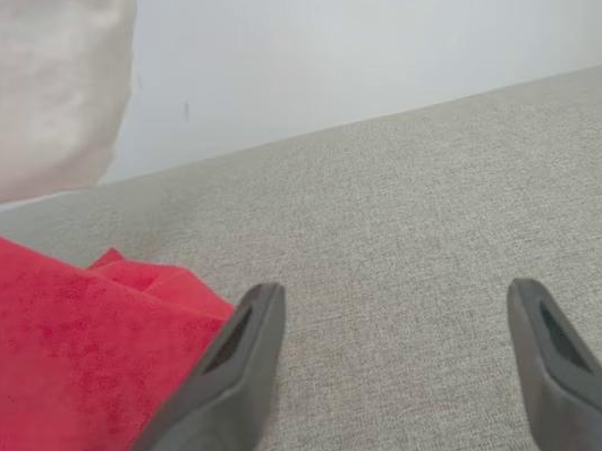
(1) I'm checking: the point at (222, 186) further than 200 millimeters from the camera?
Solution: Yep.
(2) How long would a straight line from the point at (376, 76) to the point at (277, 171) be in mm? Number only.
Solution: 240
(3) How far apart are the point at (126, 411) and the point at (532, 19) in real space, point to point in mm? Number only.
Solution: 526
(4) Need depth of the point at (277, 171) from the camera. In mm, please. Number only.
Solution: 379
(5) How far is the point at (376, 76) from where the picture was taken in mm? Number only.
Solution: 568
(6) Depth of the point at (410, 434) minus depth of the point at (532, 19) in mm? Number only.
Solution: -350
